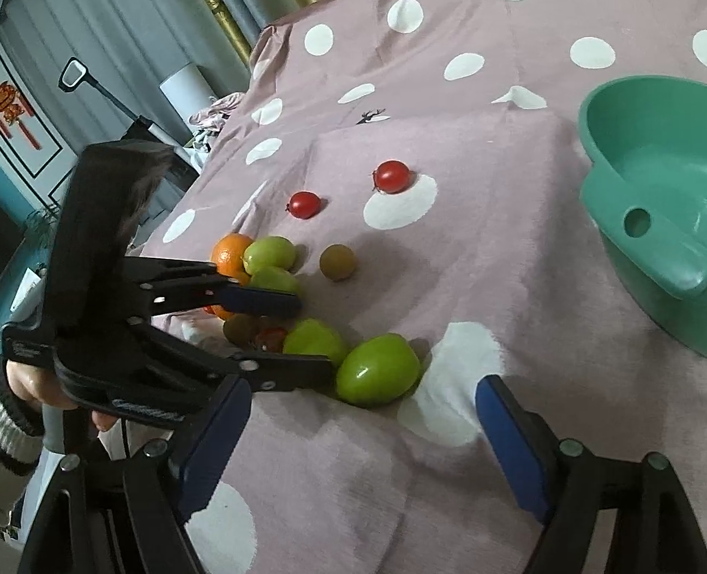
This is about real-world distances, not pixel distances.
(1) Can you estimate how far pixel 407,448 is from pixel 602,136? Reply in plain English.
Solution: The segment joining pixel 602,136 and pixel 407,448 has a length of 21.5 centimetres.
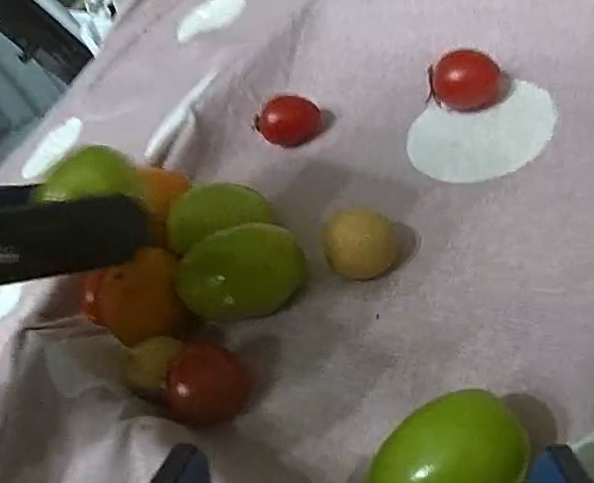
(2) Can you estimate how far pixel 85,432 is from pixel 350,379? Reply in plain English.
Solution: The segment joining pixel 350,379 and pixel 85,432 has a length of 9.7 centimetres.
